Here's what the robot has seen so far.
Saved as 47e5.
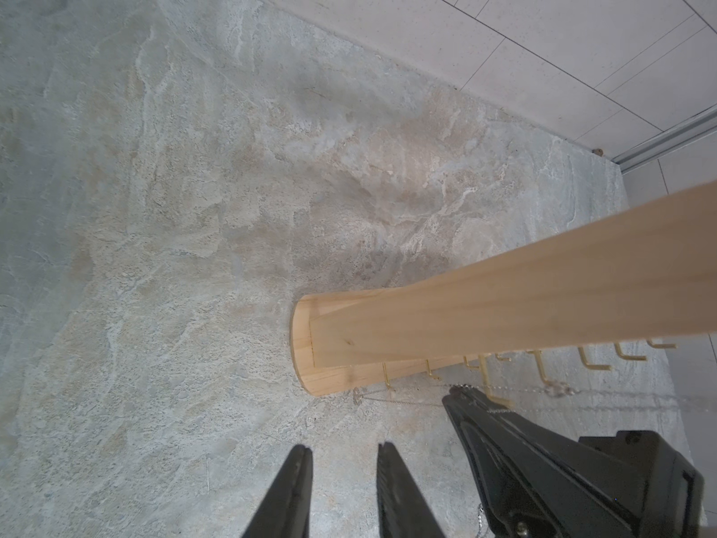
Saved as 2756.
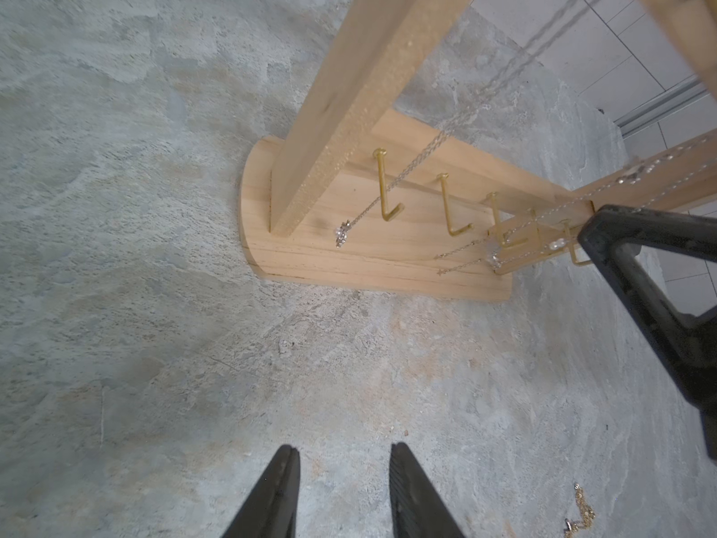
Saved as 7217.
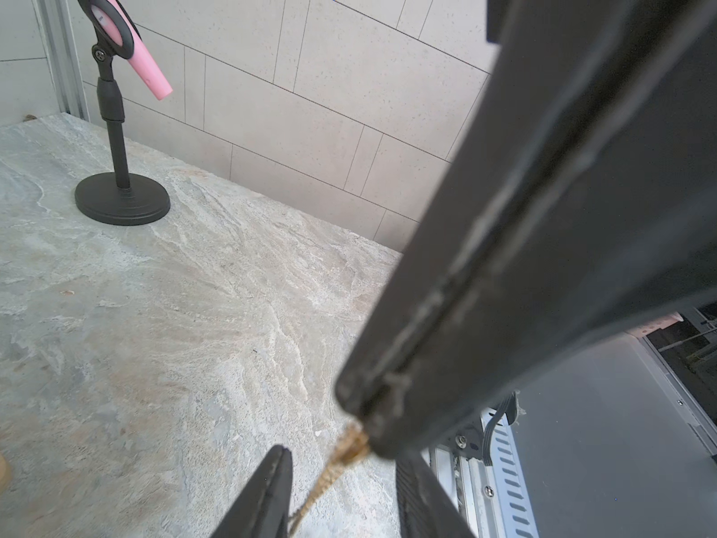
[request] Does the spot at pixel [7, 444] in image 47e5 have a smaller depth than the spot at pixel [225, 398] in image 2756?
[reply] No
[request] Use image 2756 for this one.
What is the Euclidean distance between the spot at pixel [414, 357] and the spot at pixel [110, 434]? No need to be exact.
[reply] 18 centimetres
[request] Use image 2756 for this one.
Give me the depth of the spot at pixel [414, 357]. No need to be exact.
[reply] 22 centimetres
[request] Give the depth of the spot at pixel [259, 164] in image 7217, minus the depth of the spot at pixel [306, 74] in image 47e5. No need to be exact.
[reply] 25 centimetres
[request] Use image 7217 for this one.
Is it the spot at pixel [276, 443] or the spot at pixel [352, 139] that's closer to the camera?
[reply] The spot at pixel [276, 443]
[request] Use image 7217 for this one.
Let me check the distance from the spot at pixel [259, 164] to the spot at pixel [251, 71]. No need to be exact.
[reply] 15 centimetres
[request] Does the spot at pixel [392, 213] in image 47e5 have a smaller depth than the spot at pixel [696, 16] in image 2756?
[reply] No
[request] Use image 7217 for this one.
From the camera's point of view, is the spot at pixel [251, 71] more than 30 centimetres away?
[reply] Yes
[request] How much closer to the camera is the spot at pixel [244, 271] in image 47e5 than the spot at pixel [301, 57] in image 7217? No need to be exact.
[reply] 23 centimetres
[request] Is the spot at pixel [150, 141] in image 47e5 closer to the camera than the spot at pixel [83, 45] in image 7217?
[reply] Yes
